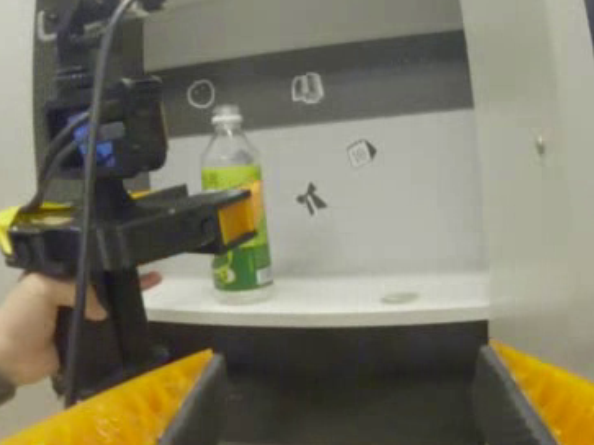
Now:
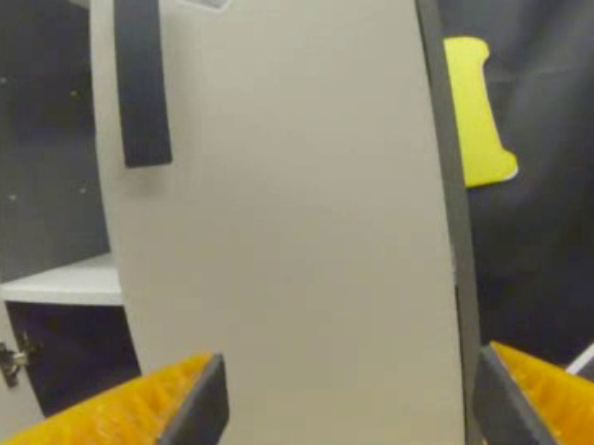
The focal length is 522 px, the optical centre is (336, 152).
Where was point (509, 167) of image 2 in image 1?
hidden
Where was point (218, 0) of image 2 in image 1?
moved
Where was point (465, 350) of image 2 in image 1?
hidden
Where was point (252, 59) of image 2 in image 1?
moved
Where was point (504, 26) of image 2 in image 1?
hidden
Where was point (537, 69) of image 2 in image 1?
hidden
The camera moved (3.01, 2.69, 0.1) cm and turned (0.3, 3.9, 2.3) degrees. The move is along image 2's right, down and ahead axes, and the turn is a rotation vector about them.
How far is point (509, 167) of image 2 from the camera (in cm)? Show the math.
Same point in image 1: hidden, so can't triangulate
Estimated depth ≈ 84.4 cm
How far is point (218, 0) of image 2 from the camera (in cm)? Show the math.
Same point in image 1: it moved, so can't triangulate
Estimated depth ≈ 36.0 cm
